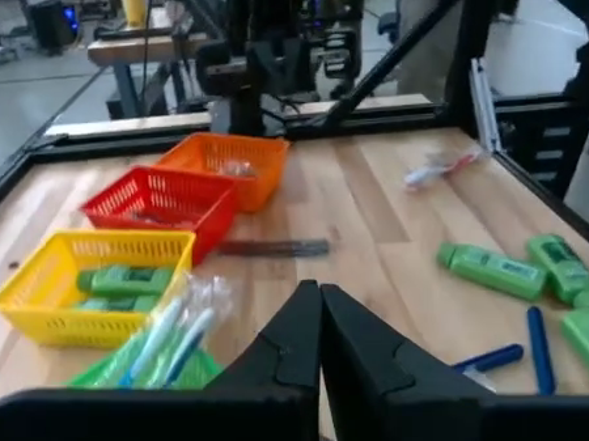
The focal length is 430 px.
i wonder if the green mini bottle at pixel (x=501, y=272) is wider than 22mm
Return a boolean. true
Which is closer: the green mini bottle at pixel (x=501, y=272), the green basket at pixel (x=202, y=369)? the green basket
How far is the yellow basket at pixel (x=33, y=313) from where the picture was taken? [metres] ~0.35m
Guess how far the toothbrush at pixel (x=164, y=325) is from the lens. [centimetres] ~30cm
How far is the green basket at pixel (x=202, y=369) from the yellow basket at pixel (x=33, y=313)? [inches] ~6in
